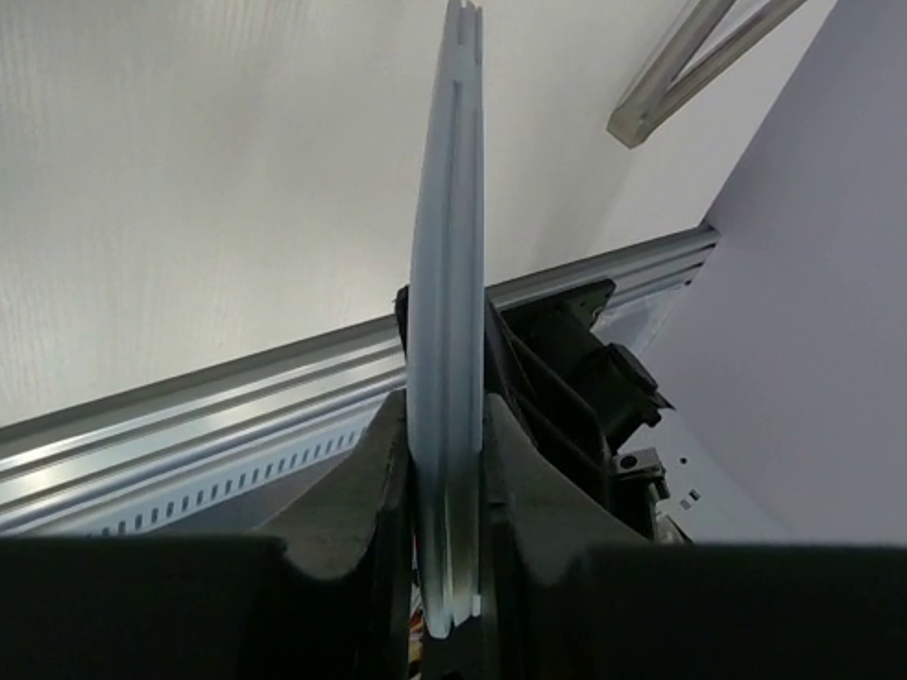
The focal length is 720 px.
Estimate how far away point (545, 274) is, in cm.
64.6
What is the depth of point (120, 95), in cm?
28.5
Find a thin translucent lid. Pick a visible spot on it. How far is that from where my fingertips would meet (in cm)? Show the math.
Where the fingertips would meet: at (449, 388), depth ≈ 14.9 cm
Thin translucent lid: at (449, 215), depth ≈ 11.1 cm
Ahead = object depth - fingertip depth = 11.1 - 14.9 = -3.8 cm
Right of the fingertips ≈ 0.0 cm
Down from the fingertips ≈ -3.2 cm
Total distance = √(ahead² + right² + down²) = √((-3.8)² + 0.0² + (-3.2)²) = 5.0 cm
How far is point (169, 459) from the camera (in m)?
0.461
